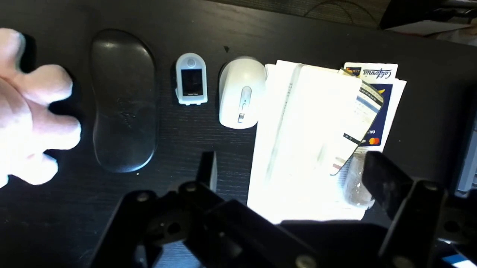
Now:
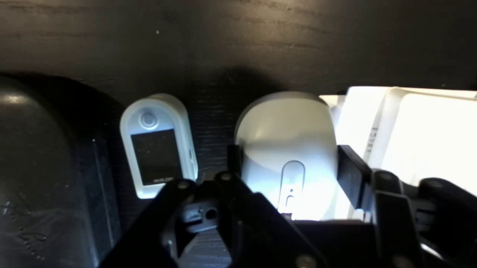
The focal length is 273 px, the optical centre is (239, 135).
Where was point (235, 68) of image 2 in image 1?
[228, 44]
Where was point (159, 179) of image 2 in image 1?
[191, 94]
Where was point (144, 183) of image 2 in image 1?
[183, 95]
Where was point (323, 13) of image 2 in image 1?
[271, 23]
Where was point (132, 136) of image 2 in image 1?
[182, 70]
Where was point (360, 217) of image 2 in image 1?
[283, 128]
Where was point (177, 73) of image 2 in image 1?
[199, 44]
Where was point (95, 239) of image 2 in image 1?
[156, 121]
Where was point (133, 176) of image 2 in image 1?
[179, 91]
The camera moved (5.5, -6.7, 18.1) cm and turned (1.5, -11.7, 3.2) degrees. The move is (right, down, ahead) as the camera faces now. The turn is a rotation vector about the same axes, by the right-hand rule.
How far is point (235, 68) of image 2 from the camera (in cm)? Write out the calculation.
In image 1: (228, 44)
Lens distortion: small
Corrected for the turn = (228, 44) rotated by (-1.5, 11.7, -3.2) degrees = (279, 50)
Disparity in x = 279 - 235 = 44 px
Pixels from centre = 279 - 239 = 40 px
Depth = (focal length · move right - pixels from centre · move ahead) / disparity = (273 · 5.5 - 40 · 18.1) / 44 = (1501.5 - 724) / 44 = 777.5 / 44 = 17.7 cm
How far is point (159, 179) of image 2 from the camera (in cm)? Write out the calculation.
In image 1: (191, 94)
Lens distortion: small
Corrected for the turn = (191, 94) rotated by (-1.5, 11.7, -3.2) degrees = (245, 103)
Disparity in x = 245 - 159 = 86 px
Pixels from centre = 245 - 239 = 6 px
Depth = (focal length · move right - pixels from centre · move ahead) / disparity = (273 · 5.5 - 6 · 18.1) / 86 = (1501.5 - 108.6) / 86 = 1392.9 / 86 = 16.2 cm
